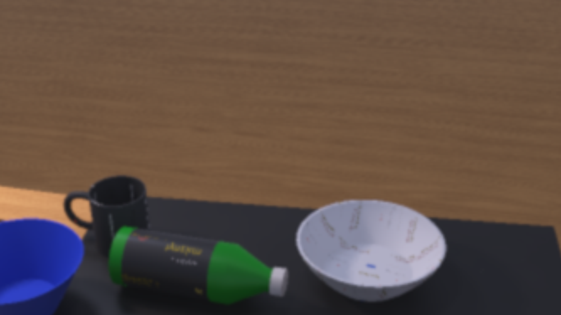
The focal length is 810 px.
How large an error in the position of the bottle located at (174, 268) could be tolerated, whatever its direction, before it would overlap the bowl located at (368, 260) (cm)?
2.3 cm
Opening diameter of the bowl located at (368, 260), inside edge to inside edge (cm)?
15.8 cm
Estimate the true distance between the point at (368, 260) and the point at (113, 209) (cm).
30.4 cm
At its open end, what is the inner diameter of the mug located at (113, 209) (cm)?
6.7 cm
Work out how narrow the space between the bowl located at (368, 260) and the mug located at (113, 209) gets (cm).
18.6 cm
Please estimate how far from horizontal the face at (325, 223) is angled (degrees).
59 deg
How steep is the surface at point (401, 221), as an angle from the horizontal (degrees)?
59 deg
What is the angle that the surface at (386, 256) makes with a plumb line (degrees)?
89 deg
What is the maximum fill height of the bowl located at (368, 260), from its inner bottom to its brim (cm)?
4.2 cm
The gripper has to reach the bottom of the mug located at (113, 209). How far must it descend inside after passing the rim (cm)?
7.1 cm
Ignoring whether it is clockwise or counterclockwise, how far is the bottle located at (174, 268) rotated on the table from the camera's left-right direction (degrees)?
14 deg
